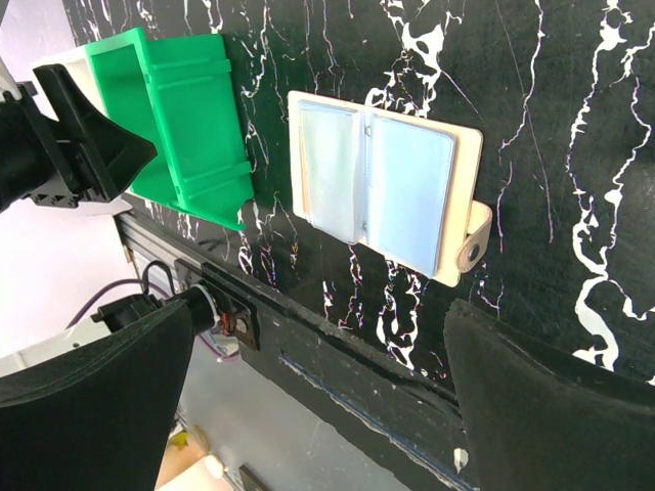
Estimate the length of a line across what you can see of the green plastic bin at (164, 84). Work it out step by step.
Actual size: about 14.5 cm
Edges: (152, 41), (206, 219)
Size in pixels = sqrt((206 - 152)^2 + (219 - 41)^2) = 186 px
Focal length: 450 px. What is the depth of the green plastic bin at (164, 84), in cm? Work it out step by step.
Distance from the camera = focal length * actual size / size in pixels = 450 * 14.5 / 186 = 35.1 cm
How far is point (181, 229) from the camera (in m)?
0.609
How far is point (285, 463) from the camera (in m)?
0.656
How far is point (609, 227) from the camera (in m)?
0.211
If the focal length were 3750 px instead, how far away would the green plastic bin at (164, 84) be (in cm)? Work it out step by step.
Distance from the camera = focal length * actual size / size in pixels = 3750 * 14.5 / 186 = 292.3 cm
